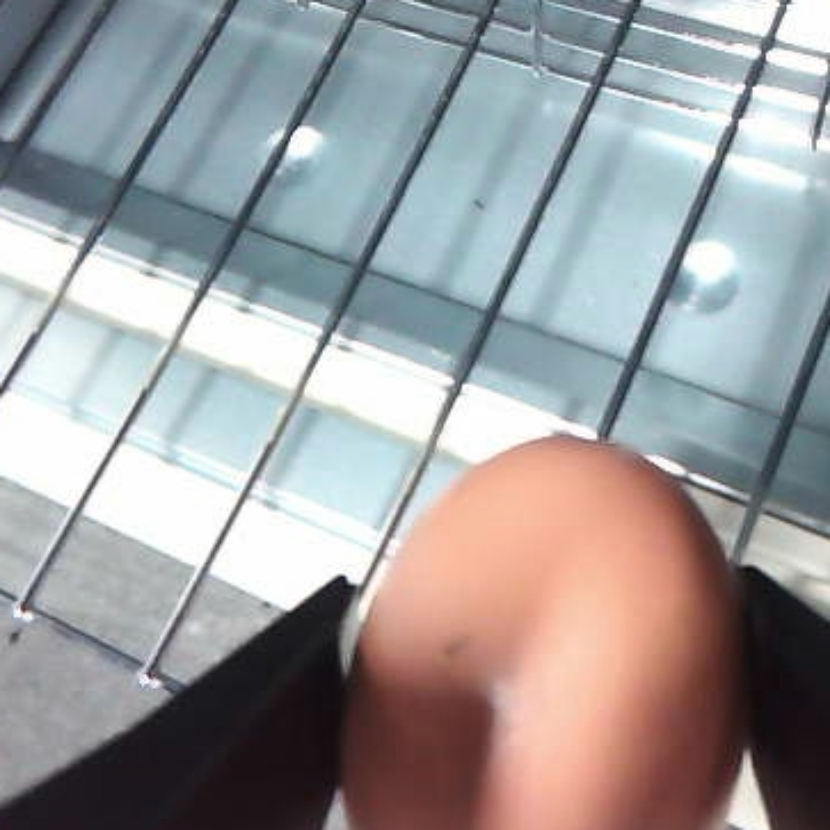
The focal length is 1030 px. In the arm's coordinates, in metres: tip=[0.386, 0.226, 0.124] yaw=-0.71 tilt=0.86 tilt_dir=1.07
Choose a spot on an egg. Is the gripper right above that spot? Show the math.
Egg: at (540, 748)
Going straight down, the gripper lands at: (549, 605)
Offset right in the picture: about 0.006 m
Offset up in the picture: about -0.019 m
Picture right, in the arm's axes = (cos(yaw), sin(yaw)) = (cos(-0.71), sin(-0.71)) = (0.758, -0.652)
Picture up, in the arm's axes = (-sin(yaw), cos(yaw)) = (0.652, 0.758)
Move = offset right * picture right + offset up * picture up = 0.006 * (0.758, -0.652) + (-0.019) * (0.652, 0.758) = (-0.008, -0.018) m
New position = tip + move = (0.386, 0.226) + (-0.008, -0.018) = (0.378, 0.208) m
Distance to move = sqrt((-0.008)^2 + (-0.018)^2) = 0.01970 m
Lined up (within 0.02 m)? 0.01970 < 0.02, so yes
